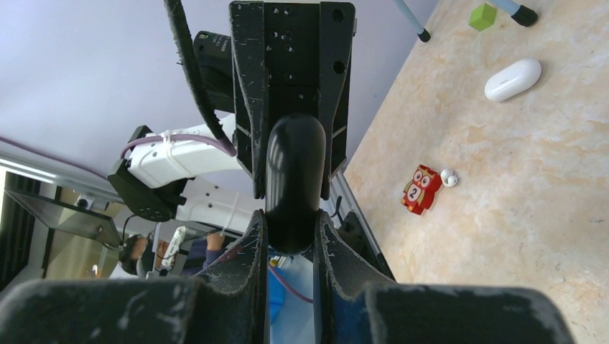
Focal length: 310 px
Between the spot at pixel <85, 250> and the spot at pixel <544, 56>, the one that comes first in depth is the spot at pixel <544, 56>.
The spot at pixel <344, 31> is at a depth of 187 millimetres.
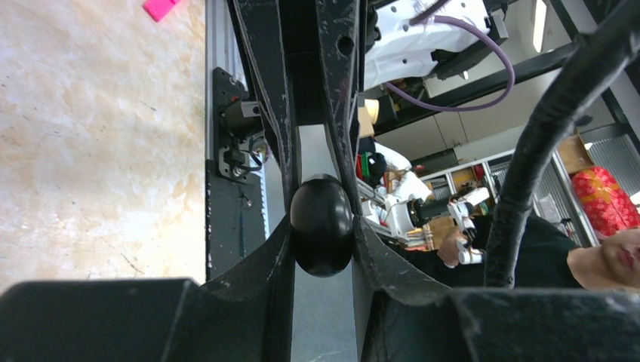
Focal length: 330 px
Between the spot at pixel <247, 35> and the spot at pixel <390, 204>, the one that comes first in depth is the spot at pixel <247, 35>.
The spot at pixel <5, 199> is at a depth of 254 millimetres.
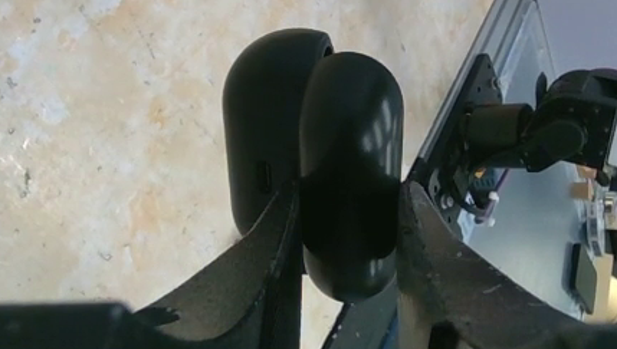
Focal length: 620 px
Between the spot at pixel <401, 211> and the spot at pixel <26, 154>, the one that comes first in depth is the spot at pixel <401, 211>.
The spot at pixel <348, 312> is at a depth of 455 millimetres.
